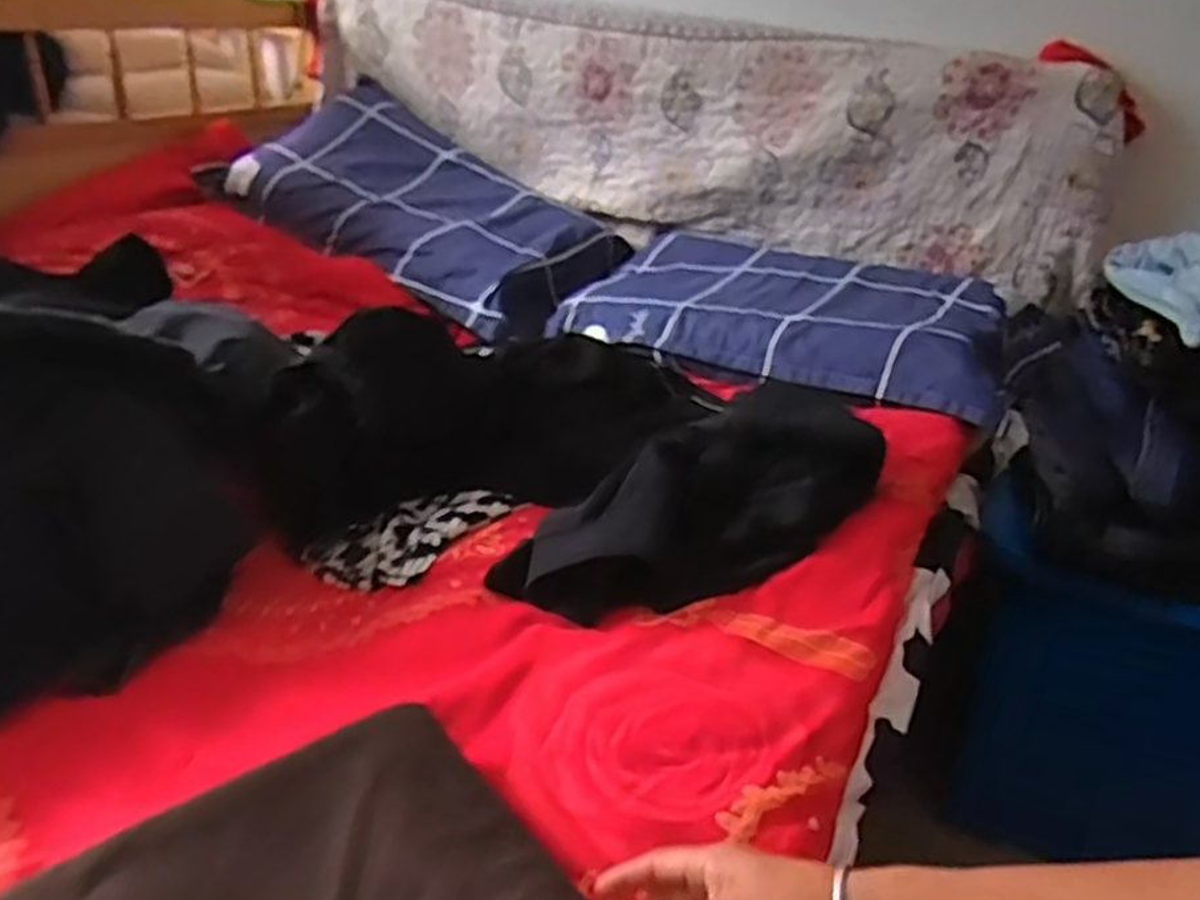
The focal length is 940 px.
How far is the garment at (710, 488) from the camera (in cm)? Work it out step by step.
Edge pixels: (513, 599), (870, 422)
Real span: about 36.9 cm
Span in the image = sqrt((870 - 513)^2 + (599 - 422)^2) = 398 px
Depth = focal length * real span / span in the image = 940 * 36.9 / 398 = 87.2 cm
